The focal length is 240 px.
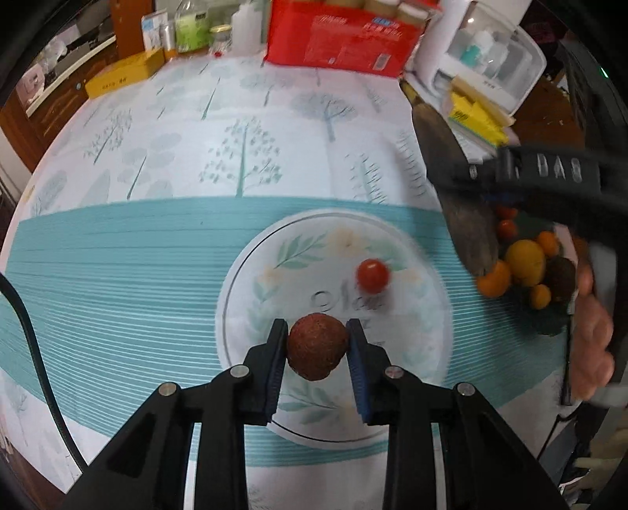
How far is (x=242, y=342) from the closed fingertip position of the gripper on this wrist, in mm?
64

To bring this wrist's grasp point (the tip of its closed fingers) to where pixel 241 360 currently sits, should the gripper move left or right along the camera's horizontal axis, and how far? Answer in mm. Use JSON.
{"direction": "left", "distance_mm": 51}

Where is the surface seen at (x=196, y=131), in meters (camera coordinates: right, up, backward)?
(-0.141, 0.162, -0.234)

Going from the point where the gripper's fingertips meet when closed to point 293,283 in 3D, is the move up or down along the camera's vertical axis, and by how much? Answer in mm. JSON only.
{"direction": "up", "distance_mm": 21}

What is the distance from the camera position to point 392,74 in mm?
363

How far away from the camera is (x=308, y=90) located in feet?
0.970

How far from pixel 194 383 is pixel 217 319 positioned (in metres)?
0.053

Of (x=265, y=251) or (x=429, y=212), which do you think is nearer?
(x=265, y=251)

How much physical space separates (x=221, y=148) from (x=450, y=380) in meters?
0.325

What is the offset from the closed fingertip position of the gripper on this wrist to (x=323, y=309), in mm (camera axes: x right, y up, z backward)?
(9, 1, -52)

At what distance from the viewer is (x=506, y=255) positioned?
0.699 feet

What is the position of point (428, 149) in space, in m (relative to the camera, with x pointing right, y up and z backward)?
(0.084, 0.084, -0.145)

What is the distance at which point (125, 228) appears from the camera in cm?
17.9

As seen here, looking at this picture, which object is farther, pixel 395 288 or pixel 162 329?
pixel 395 288

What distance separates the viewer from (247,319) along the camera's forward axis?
17.1cm

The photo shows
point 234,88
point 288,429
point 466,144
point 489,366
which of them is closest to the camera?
point 288,429

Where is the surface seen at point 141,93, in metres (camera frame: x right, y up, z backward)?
(-0.305, 0.306, -0.263)

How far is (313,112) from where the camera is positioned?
10.72 inches

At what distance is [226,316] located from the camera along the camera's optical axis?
16.9cm

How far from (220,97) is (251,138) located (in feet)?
0.396

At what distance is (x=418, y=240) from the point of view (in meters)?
0.221

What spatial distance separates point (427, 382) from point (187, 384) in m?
0.192

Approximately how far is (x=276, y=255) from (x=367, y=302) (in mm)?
83

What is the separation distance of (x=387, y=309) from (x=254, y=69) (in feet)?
1.416

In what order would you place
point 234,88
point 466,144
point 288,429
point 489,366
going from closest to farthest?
point 288,429 → point 489,366 → point 234,88 → point 466,144

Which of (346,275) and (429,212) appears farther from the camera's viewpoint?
(429,212)

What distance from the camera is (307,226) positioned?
0.678 ft
